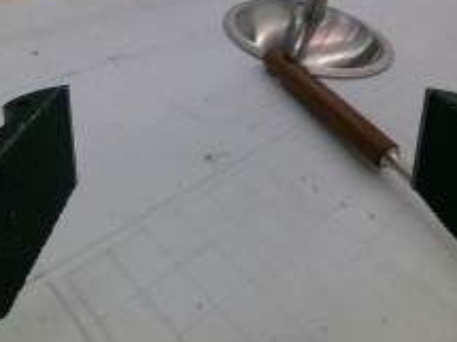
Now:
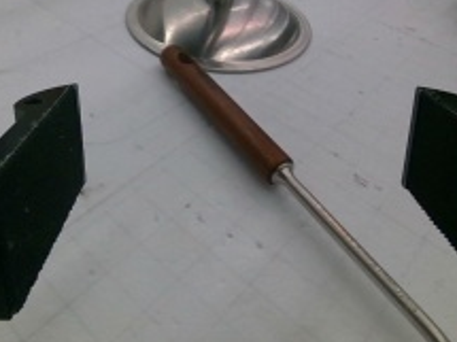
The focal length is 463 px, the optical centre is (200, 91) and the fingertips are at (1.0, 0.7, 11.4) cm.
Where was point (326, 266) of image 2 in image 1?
[435, 238]
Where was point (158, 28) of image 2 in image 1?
[252, 35]
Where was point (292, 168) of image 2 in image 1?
[398, 153]
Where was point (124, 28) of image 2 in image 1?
[223, 32]
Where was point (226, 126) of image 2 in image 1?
[331, 117]
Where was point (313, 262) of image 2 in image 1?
[423, 234]
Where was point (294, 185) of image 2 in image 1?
[402, 167]
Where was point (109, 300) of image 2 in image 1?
[246, 243]
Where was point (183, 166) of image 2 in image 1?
[294, 147]
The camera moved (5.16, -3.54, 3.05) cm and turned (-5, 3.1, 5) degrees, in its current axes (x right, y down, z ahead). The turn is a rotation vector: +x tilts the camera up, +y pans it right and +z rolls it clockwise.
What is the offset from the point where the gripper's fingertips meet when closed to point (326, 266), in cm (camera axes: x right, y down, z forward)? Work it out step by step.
Same point in image 1: (435, 238)
Lens distortion: small
With the camera's turn undone = (435, 238) rotated by (5, -3.1, -5) degrees = (409, 173)
Shift in y = 173 - 266 = -93 px
Pixels from centre = 173 - 91 = 82 px
Depth = (focal length · move down - pixels from centre · move ahead) / shift = (463 · (-3.54) - 82 · 3.05) / (-93) = (-1639.02 - 250.1) / (-93) = -1889.12 / (-93) = 20.3 cm
Right of the camera = (x - centre x) · depth / focal length = (326 - 200) · 20.3 / 463 = 5.5 cm
Down from the camera = (y - centre y) · depth / focal length = (266 - 91) · 20.3 / 463 = 7.7 cm
From the fingertips = (right, down, depth) - fingertips = (5.5, 7.7, 20.3) - (1.0, 0.7, 11.4) = (4.5, 7.0, 8.9) cm
Between the fingers? no
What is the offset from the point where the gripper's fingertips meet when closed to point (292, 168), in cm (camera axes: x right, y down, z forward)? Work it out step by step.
Same point in image 1: (398, 153)
Lens distortion: small
With the camera's turn undone = (398, 153) rotated by (5, -3.1, -5) degrees = (371, 96)
Shift in x = 371 - 292 = 79 px
Pixels from centre = 371 - 200 = 171 px
Depth = (focal length · move right - pixels from centre · move ahead) / shift = (463 · 5.16 - 171 · 3.05) / 79 = (2389.08 - 521.55) / 79 = 1867.53 / 79 = 23.6 cm
Right of the camera = (x - centre x) · depth / focal length = (292 - 200) · 23.6 / 463 = 4.7 cm
Down from the camera = (y - centre y) · depth / focal length = (168 - 91) · 23.6 / 463 = 3.9 cm
From the fingertips = (right, down, depth) - fingertips = (4.7, 3.9, 23.6) - (1.0, 0.7, 11.4) = (3.7, 3.2, 12.2) cm
Between the fingers? no
